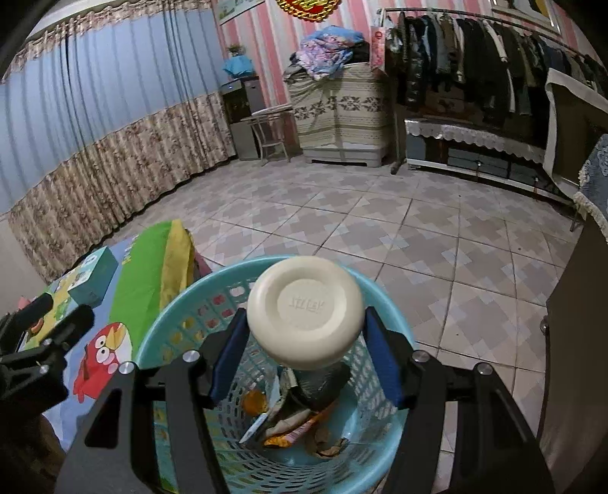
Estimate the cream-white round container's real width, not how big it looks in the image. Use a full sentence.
A gripper closing on the cream-white round container needs an opening of about 57 mm.
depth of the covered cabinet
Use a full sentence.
Relative to the camera, the covered cabinet sits at a depth of 1612 mm.
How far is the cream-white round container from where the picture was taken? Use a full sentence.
From where the picture was taken, the cream-white round container is about 107 mm away.
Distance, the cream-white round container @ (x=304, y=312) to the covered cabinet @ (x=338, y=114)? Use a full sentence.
The segment joining the cream-white round container and the covered cabinet has a length of 1878 mm.
